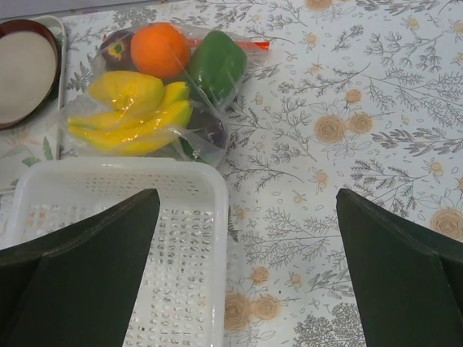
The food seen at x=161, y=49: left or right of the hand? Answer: left
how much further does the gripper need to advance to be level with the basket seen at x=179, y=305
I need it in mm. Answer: 34 mm
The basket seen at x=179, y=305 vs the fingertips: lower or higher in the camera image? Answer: lower
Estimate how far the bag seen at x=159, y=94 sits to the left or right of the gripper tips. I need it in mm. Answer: left: 103 mm
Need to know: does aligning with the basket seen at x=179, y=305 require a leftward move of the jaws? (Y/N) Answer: Y
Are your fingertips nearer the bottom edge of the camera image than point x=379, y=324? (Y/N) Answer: N
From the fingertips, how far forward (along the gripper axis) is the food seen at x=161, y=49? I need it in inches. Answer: 10.4 in
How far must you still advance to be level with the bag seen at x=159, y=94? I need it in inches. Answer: 8.3 in
